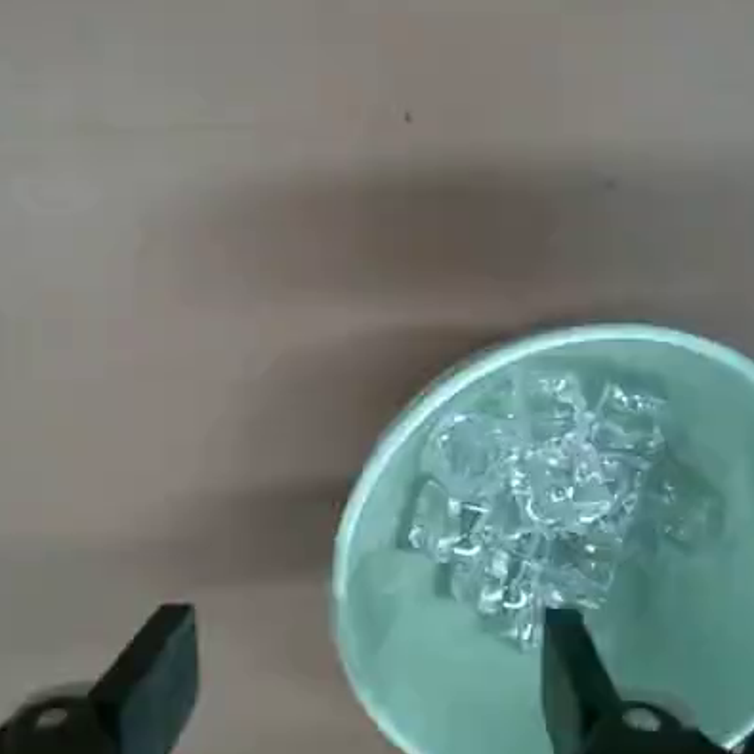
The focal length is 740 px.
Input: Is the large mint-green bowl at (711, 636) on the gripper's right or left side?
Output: right
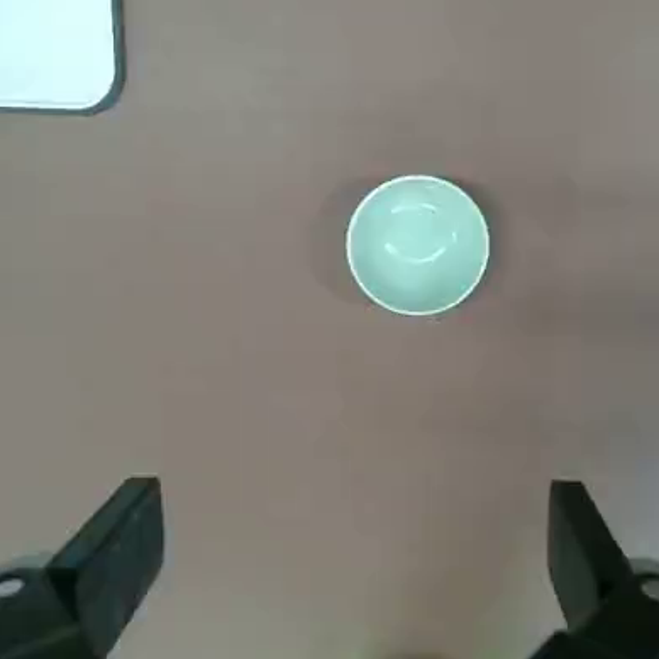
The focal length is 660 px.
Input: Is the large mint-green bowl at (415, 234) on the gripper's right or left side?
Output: right
